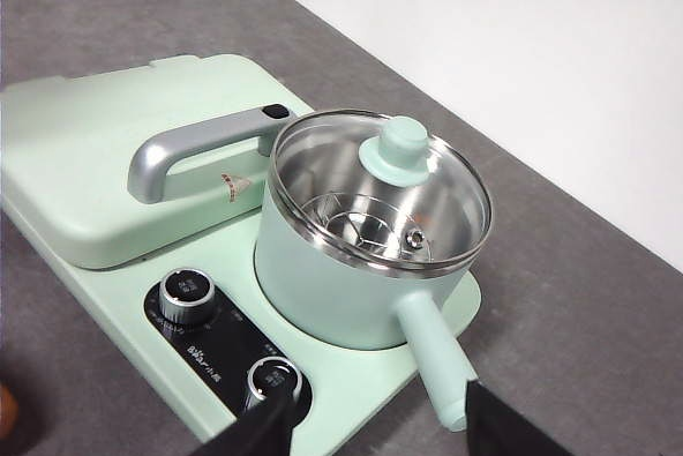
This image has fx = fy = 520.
**Is it true that the chrome handle is anywhere but the right half of the image?**
Yes.

**Taking error as where the robot ended minus where it should be, in image x increasing rightward: if it should be at the chrome handle but ended at the lid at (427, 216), is the error positive or negative?**
Positive.

**If you read the image row by row starting at the top edge, which of the chrome handle or the lid comes up first?**
The chrome handle.

